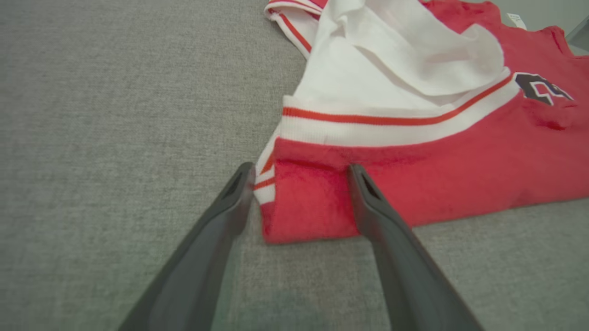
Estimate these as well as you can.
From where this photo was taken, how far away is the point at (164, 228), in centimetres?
8.5
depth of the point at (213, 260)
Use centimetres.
6.5
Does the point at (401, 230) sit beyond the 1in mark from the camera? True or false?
true
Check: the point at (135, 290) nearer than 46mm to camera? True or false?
false
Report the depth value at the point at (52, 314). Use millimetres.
66
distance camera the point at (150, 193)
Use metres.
0.090
